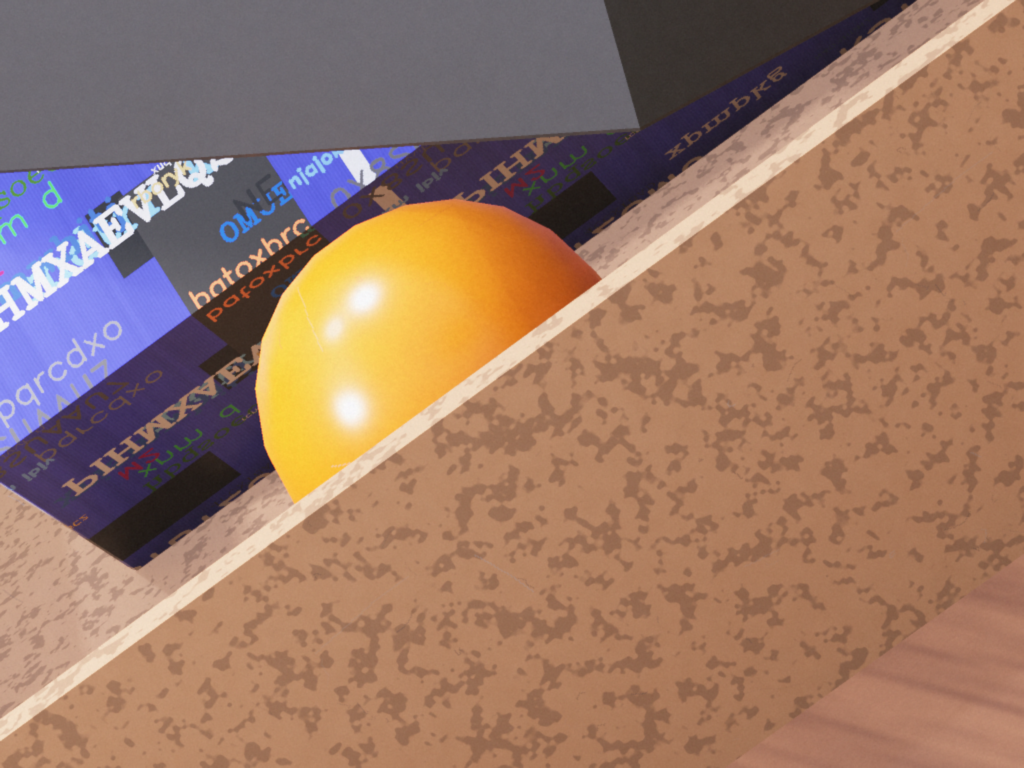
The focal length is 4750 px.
<question>Distance of the spot at pixel (790, 638) from the lens?
[A] 37 cm
[B] 73 cm
[C] 10 cm
[D] 19 cm</question>
<answer>[B]</answer>
<question>quick check: the spot at pixel (53, 736) or the spot at pixel (800, 50) closer to cam?
[A] the spot at pixel (800, 50)
[B] the spot at pixel (53, 736)</question>
<answer>[B]</answer>
<question>From where this photo was taken, how far away is the spot at pixel (379, 19)?
[A] 77 cm
[B] 46 cm
[C] 27 cm
[D] 16 cm</question>
<answer>[A]</answer>
<question>distance from camera to the spot at pixel (1014, 172)?
[A] 71 cm
[B] 35 cm</question>
<answer>[A]</answer>
<question>What's the camera depth reading for the spot at pixel (86, 31)?
[A] 384 cm
[B] 830 cm
[C] 178 cm
[D] 82 cm</question>
<answer>[D]</answer>
<question>Give me the depth of the spot at pixel (854, 355).
[A] 123 cm
[B] 211 cm
[C] 42 cm
[D] 71 cm</question>
<answer>[D]</answer>
<question>From the spot at pixel (854, 355), how far is the spot at pixel (790, 638)?
[A] 10 cm
[B] 39 cm
[C] 5 cm
[D] 19 cm</question>
<answer>[C]</answer>
